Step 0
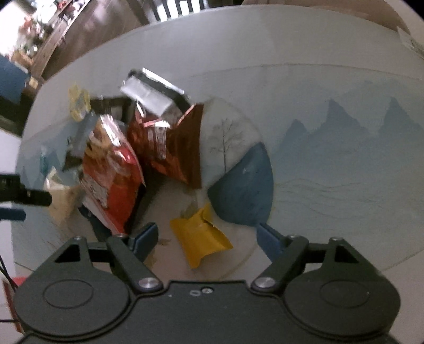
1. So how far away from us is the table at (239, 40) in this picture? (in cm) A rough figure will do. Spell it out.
Twenty-four centimetres.
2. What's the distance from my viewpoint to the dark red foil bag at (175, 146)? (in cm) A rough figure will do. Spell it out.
Nineteen centimetres.
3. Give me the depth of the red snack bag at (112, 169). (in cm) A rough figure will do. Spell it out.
Seventeen centimetres.
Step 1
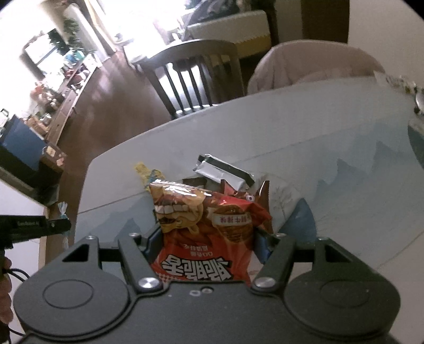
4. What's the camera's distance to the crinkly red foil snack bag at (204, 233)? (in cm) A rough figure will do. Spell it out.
Twelve centimetres.
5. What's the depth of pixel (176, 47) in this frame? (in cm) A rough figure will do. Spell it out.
Seventy-two centimetres.
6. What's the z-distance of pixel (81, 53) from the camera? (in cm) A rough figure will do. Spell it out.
Two hundred sixty-eight centimetres.
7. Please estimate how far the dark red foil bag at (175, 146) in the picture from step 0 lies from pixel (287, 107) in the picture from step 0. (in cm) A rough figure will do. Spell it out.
Fourteen centimetres.
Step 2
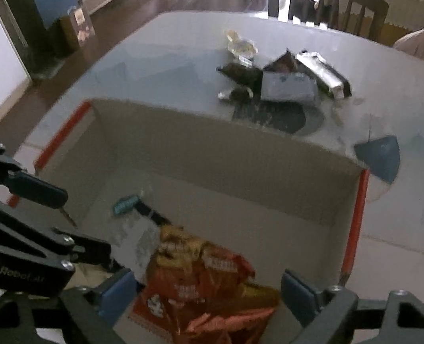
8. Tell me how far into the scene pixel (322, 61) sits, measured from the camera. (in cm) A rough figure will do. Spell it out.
Forty-five centimetres.
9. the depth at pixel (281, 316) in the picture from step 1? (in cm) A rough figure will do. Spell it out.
Four centimetres.
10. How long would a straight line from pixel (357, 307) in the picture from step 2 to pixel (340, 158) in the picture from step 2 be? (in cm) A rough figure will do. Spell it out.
Sixteen centimetres.
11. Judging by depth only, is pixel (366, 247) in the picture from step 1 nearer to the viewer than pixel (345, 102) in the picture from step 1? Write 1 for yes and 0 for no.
1
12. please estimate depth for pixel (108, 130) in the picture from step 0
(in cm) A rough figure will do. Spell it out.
Eighteen centimetres.
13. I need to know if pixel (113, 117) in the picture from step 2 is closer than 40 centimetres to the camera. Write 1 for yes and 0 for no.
1
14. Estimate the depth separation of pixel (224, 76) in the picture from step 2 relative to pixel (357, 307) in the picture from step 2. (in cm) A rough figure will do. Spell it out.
Thirty-nine centimetres.
